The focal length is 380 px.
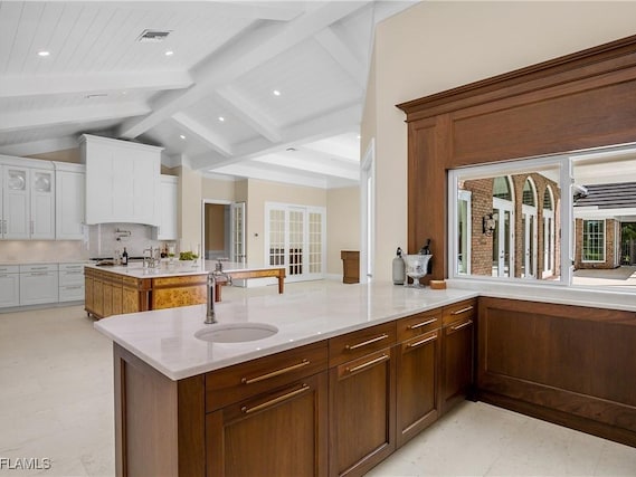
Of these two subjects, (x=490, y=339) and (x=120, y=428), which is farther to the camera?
(x=490, y=339)

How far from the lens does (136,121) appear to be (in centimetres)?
701

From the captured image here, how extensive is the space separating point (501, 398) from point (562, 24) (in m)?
2.78

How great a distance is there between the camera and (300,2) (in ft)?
11.5

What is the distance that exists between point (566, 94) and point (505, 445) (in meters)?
2.39

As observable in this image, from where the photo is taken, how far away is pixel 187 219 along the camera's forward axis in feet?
29.6

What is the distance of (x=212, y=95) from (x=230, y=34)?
2142 millimetres

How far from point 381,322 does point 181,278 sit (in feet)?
11.6

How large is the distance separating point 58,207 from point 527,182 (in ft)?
25.5

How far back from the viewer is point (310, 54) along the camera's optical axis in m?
4.88

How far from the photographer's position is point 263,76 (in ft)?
18.3

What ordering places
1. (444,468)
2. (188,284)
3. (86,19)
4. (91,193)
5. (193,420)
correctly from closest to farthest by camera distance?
(193,420) < (444,468) < (86,19) < (188,284) < (91,193)

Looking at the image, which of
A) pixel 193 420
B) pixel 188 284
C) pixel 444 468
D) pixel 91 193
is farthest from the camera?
pixel 91 193

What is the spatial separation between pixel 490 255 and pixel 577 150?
1.64 m

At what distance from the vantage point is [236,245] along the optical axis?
1011 centimetres

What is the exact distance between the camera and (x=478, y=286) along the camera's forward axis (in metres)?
3.05

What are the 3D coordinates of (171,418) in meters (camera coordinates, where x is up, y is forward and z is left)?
(-0.60, 1.29, 0.49)

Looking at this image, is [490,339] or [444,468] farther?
[490,339]

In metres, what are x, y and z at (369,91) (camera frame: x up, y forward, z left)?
(1.69, 4.36, -0.59)

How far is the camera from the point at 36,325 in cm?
574

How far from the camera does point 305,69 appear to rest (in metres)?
5.24

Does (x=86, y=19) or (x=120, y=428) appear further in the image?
(x=86, y=19)

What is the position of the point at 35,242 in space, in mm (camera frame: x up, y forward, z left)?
(-84, 7349, 5303)
